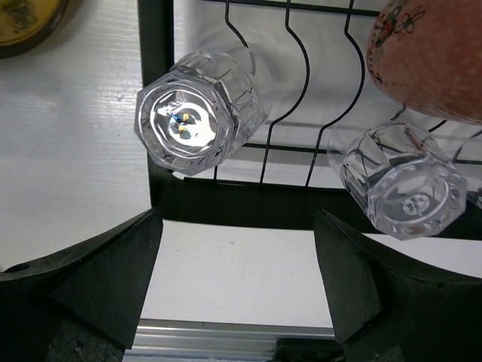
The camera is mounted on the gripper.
The dish rack seen at (x=215, y=200) sits, compared with the yellow patterned plate seen at (x=27, y=20), to the right in the photo.
Vertical direction of the yellow patterned plate seen at (x=27, y=20) from the dish rack seen at (x=215, y=200) in the frame: up
